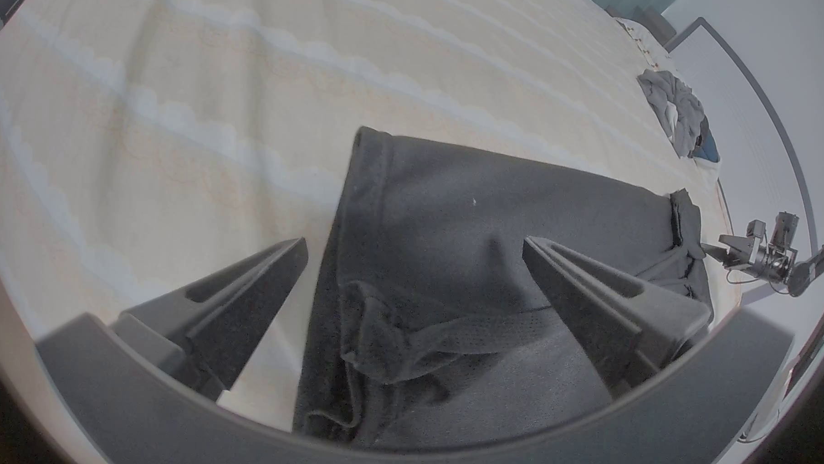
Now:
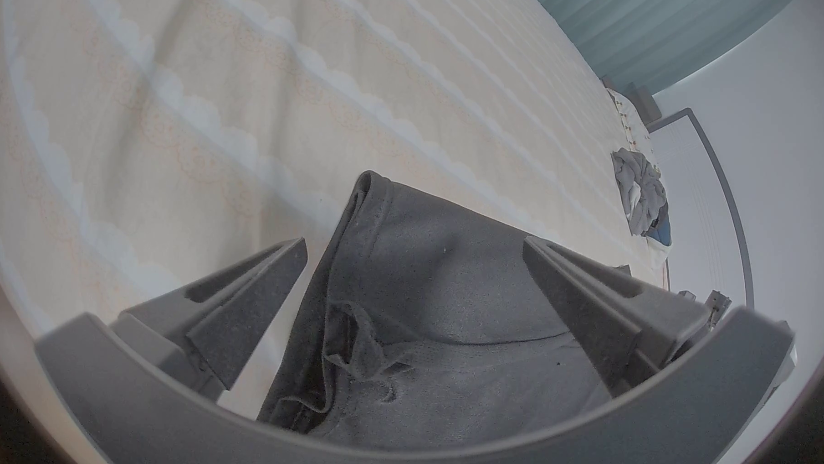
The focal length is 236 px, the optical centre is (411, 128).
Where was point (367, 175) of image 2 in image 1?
[359, 132]
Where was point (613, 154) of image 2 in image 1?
[639, 78]
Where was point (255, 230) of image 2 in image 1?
[246, 220]
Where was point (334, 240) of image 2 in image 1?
[336, 215]
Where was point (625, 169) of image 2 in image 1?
[655, 91]
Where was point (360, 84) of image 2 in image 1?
[338, 49]
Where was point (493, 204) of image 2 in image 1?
[522, 143]
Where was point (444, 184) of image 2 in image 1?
[459, 131]
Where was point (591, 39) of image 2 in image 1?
out of view
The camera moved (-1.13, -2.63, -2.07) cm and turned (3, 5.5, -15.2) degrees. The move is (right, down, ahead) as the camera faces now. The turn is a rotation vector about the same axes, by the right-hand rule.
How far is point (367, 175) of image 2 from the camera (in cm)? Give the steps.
Same point in image 1: (359, 132)
Lens distortion: small
With the camera's turn undone = (359, 132) rotated by (-3, -5.5, 15.2) degrees = (334, 127)
Disparity in y = 127 - 175 = -48 px
Pixels from centre = 127 - 128 = -1 px
Depth = (focal length * move down - pixels from centre * move ahead) / disparity = (236 * (-2.63) - (-1) * (-2.07)) / (-48) = (-620.68 - 2.07) / (-48) = -622.75 / (-48) = 13.0 cm
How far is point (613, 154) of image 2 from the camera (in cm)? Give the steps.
Same point in image 1: (639, 78)
Lens distortion: too large to triangulate
Estimated depth ≈ 54.8 cm
